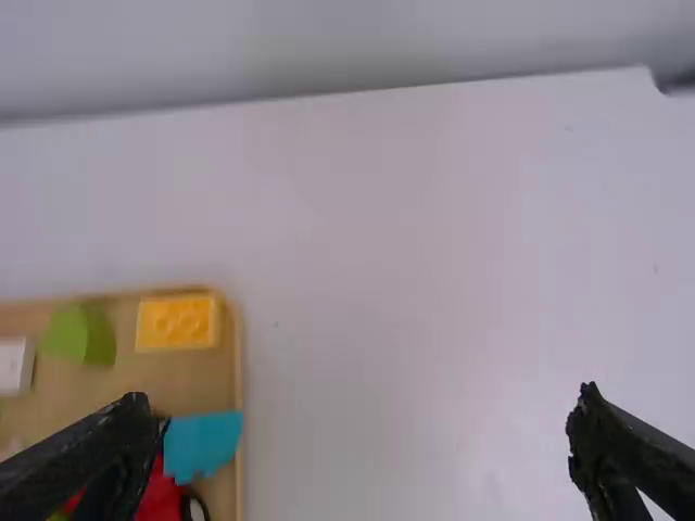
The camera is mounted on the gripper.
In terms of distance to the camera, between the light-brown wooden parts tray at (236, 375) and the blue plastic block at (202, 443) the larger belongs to the light-brown wooden parts tray.
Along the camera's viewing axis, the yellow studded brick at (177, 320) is 26.7 cm out.
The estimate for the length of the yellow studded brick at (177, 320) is 5.4 cm.
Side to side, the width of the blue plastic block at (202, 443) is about 4.1 cm.
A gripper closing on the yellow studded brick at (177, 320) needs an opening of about 3.6 cm.
